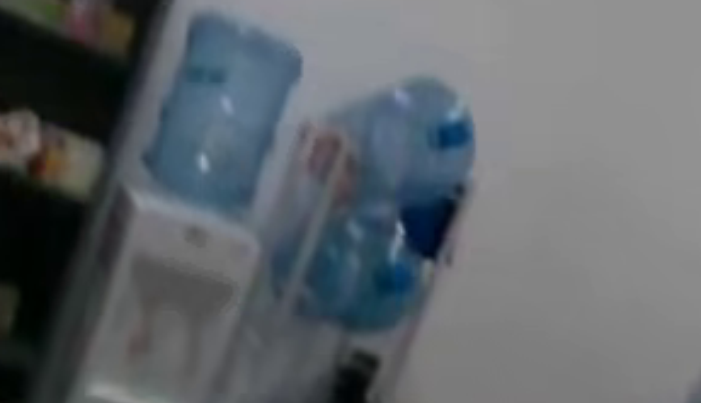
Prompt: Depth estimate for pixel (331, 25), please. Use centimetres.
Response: 211.4 cm.

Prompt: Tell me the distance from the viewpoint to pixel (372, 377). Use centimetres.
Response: 205.8 cm.

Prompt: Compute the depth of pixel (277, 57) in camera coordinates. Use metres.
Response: 1.776 m.

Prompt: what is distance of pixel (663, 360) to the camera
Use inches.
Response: 107.4 in.

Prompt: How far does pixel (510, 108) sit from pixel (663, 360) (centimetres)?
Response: 104.8 cm.

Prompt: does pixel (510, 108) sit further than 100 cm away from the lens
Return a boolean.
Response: True

